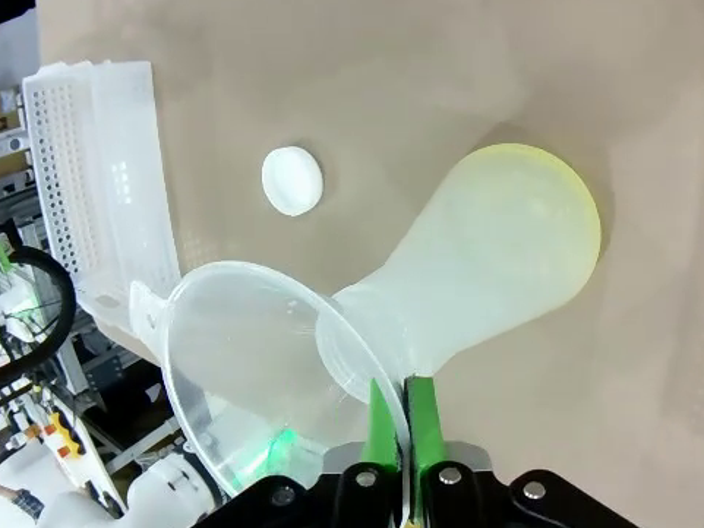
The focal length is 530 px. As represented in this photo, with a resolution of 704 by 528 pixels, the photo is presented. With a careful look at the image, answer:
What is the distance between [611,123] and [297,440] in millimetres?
226

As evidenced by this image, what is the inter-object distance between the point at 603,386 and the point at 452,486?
26.4cm

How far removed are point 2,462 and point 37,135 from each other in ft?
12.584

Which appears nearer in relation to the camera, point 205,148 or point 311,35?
point 311,35

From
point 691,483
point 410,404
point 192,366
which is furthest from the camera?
point 691,483

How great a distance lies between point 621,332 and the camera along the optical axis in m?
0.294

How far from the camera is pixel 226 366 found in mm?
176

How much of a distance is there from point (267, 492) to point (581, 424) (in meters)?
0.302

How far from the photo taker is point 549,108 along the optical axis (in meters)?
0.276

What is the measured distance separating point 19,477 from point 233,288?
13.687 ft

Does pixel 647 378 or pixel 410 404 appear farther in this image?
pixel 647 378

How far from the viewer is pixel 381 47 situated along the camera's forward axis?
0.326 m

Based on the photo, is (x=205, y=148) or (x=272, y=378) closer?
(x=272, y=378)

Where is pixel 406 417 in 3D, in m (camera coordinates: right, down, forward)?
(0.013, 0.037, 0.124)

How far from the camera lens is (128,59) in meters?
0.501

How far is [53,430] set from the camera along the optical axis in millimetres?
1617

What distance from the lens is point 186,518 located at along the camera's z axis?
0.689m

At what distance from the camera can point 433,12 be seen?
296 millimetres

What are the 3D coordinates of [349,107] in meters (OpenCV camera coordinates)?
(-0.003, -0.109, 0.358)

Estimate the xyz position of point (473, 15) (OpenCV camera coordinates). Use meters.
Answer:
(0.070, -0.147, 0.282)

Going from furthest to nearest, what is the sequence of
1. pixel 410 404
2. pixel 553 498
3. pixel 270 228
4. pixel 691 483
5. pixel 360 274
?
1. pixel 270 228
2. pixel 360 274
3. pixel 691 483
4. pixel 410 404
5. pixel 553 498

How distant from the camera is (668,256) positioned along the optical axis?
261mm

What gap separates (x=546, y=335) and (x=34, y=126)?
1.979ft
